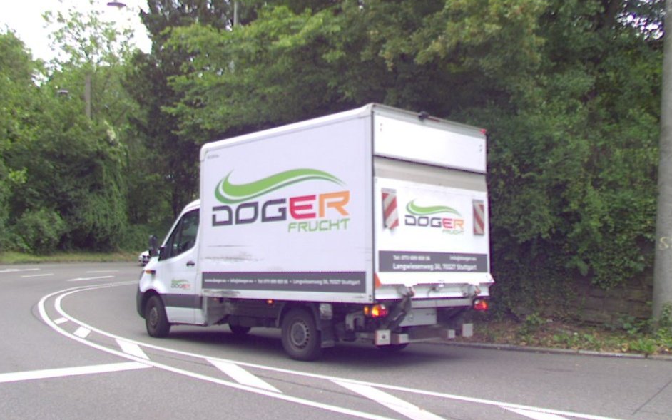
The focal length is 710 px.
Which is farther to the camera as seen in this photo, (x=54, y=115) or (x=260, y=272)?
(x=54, y=115)

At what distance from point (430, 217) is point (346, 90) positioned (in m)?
5.83

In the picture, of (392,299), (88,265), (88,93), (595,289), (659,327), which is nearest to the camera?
(392,299)

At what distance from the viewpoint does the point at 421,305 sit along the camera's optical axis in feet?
25.0

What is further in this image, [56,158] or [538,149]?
[56,158]

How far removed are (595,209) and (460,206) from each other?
319 cm

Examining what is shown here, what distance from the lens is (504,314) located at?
891 centimetres

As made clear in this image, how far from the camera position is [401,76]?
12.6 m

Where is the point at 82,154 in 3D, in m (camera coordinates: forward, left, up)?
(41.98, 15.20, 3.25)

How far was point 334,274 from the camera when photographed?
852cm

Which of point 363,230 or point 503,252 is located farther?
point 503,252

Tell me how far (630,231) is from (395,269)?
4543mm

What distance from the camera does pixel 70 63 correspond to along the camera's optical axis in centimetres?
4892

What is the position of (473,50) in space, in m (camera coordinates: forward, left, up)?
(10.91, -2.09, 2.35)

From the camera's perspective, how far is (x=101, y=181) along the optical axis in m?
43.7

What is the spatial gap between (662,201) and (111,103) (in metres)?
42.2

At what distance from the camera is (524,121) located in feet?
36.6

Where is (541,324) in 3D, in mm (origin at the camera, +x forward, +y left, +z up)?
(11037, -3116, -1692)

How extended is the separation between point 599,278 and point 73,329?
31.7ft

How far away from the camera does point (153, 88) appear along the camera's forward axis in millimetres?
24113

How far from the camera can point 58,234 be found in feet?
133

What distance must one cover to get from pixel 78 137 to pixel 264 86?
3144cm

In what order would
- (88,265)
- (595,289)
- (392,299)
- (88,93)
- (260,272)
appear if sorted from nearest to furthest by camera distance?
(392,299) < (260,272) < (595,289) < (88,265) < (88,93)
